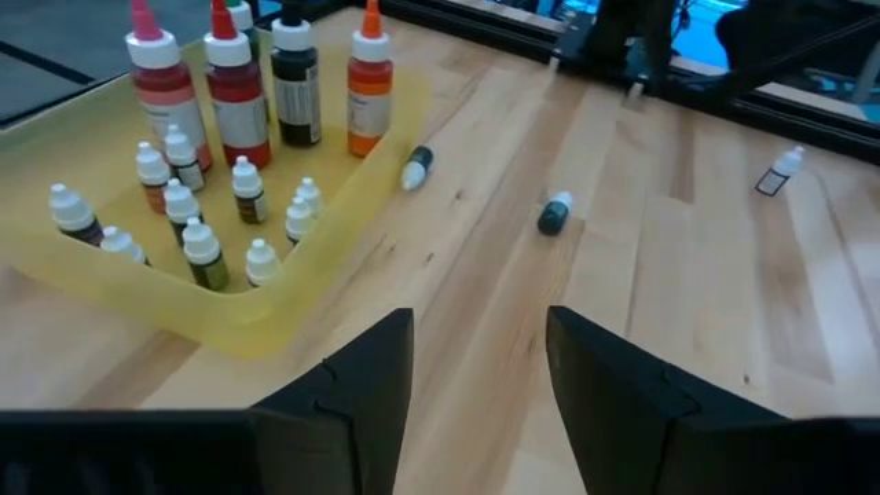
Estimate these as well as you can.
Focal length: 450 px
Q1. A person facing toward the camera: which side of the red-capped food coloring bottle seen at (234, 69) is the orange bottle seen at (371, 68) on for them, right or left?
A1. left

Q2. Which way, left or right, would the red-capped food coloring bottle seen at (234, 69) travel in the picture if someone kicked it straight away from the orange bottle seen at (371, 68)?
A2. left

